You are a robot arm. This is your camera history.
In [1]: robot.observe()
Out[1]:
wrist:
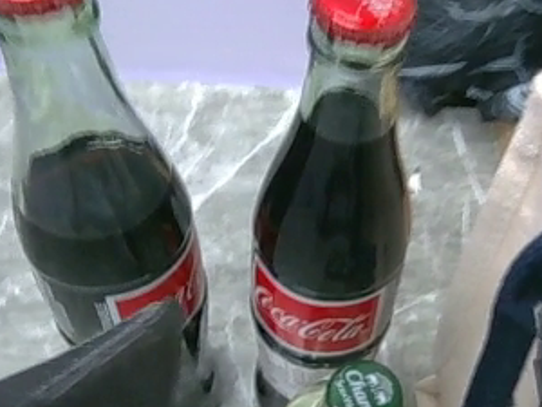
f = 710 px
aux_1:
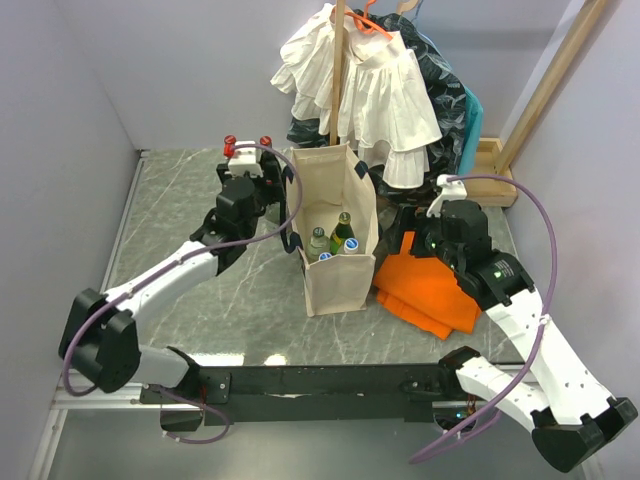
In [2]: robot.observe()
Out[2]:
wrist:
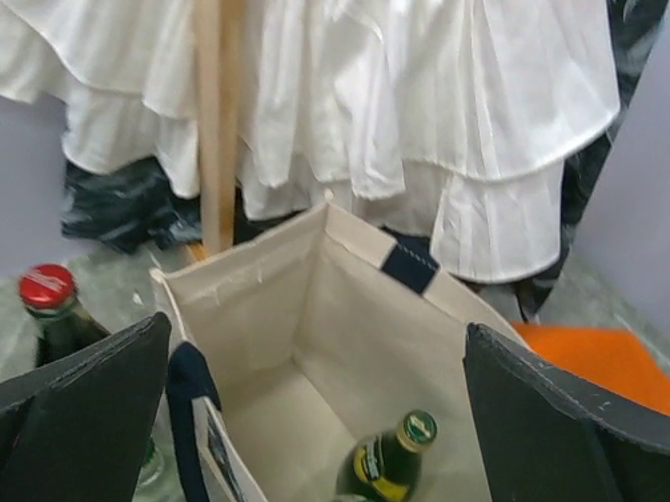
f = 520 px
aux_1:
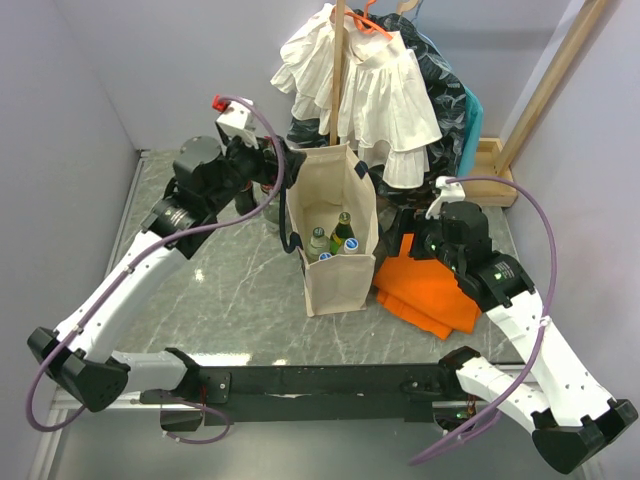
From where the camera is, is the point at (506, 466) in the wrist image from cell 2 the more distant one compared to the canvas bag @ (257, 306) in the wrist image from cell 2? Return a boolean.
false
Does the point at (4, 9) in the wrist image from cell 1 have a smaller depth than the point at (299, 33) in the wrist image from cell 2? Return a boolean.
true
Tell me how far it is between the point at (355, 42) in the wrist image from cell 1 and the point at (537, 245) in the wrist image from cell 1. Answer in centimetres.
7.0 centimeters
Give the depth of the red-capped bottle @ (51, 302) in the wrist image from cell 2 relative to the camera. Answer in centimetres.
27.7 centimeters
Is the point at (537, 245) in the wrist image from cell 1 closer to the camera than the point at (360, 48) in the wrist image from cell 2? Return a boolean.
true
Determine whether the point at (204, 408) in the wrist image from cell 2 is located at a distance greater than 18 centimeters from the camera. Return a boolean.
true
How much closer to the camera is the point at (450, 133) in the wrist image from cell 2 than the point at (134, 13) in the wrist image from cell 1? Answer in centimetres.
12.8 centimeters
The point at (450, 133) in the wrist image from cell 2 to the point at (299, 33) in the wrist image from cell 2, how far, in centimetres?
13.2 centimeters
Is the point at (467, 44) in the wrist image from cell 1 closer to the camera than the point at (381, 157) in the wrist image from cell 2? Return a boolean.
false
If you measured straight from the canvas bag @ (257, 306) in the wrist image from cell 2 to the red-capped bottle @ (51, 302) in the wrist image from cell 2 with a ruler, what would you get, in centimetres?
17.5 centimeters
